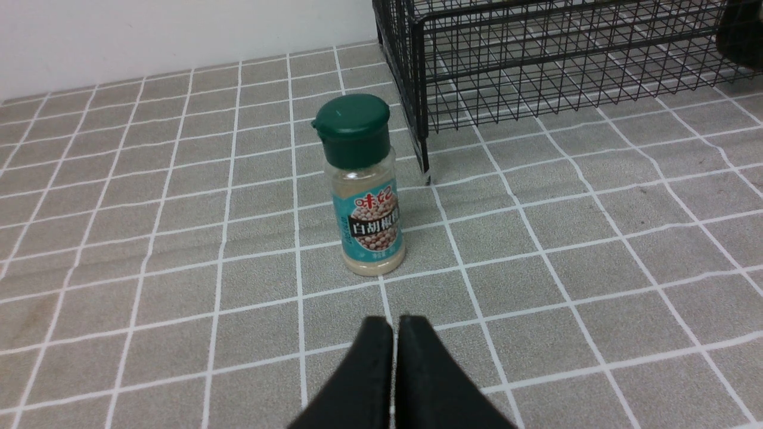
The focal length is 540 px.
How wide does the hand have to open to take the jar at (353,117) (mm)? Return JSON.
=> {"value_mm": 34}
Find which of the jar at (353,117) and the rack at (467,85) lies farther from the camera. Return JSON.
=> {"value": "rack"}
